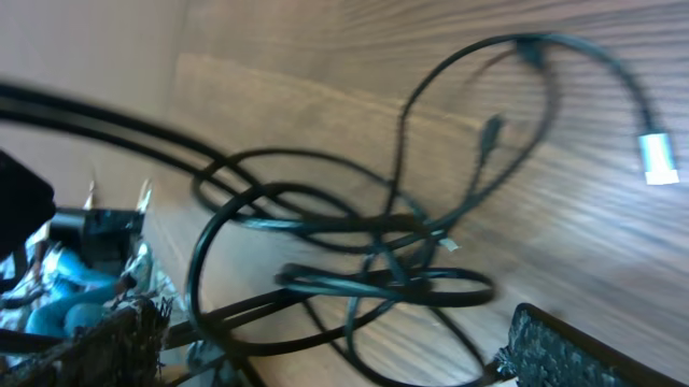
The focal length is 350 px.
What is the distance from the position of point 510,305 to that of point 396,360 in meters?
0.114

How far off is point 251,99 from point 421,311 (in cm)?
37.9

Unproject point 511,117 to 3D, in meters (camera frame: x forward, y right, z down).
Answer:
(0.250, 0.123, -0.053)

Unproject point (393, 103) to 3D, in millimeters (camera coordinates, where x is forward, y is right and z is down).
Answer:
(326, 48, -82)

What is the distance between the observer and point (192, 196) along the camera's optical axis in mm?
630

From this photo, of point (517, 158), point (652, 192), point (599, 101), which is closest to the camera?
point (652, 192)

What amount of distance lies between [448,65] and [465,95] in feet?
0.108

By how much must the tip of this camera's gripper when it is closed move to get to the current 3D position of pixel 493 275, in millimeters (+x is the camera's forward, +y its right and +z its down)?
(155, 109, 25)

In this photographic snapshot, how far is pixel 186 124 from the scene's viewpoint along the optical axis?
677mm

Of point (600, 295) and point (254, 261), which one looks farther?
point (254, 261)

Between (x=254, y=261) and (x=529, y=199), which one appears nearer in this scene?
(x=529, y=199)

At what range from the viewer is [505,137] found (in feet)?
0.828

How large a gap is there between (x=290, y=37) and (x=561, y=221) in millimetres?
383

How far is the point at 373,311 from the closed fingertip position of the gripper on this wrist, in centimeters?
24.0

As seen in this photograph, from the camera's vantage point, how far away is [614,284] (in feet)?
0.662

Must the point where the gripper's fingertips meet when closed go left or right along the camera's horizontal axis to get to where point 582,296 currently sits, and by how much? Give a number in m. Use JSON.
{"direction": "right", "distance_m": 0.148}

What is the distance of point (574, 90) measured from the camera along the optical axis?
8.83 inches

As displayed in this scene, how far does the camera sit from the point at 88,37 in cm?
65.6

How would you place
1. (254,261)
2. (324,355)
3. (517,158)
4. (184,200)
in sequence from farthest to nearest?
1. (184,200)
2. (254,261)
3. (324,355)
4. (517,158)

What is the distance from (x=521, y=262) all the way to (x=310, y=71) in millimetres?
308

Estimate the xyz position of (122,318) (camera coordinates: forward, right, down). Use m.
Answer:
(0.077, -0.049, 0.028)

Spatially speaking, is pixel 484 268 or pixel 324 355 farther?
pixel 324 355

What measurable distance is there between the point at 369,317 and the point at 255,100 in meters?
0.339

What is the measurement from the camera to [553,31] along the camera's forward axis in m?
0.235

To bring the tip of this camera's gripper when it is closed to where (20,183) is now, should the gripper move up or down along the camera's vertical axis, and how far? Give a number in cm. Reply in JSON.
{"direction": "up", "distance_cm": 3.8}

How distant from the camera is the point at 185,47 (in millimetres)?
718

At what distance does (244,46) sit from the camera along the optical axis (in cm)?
53.8
